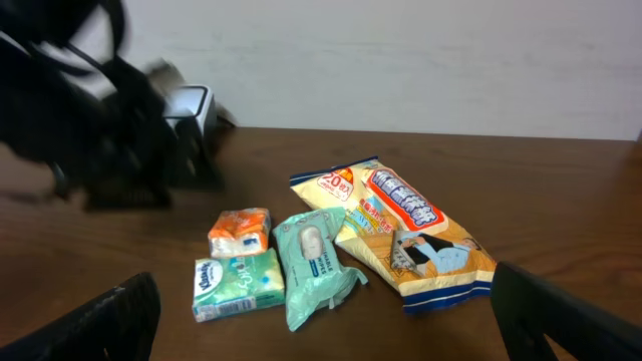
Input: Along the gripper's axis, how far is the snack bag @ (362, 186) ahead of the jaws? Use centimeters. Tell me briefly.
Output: Still 23.5 cm.
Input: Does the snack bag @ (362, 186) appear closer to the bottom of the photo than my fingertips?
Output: No.
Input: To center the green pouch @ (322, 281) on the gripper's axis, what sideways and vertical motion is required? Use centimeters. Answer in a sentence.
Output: Move 0.3 cm to the right and 11.2 cm down.
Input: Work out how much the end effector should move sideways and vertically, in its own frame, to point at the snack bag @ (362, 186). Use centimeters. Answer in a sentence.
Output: In the gripper frame, pointing the fingers straight at the snack bag @ (362, 186) calls for a shift of 4.5 cm to the right and 7.6 cm down.
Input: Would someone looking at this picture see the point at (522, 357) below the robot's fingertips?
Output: Yes.
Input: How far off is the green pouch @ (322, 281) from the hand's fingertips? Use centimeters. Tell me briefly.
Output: Something like 17.4 cm.
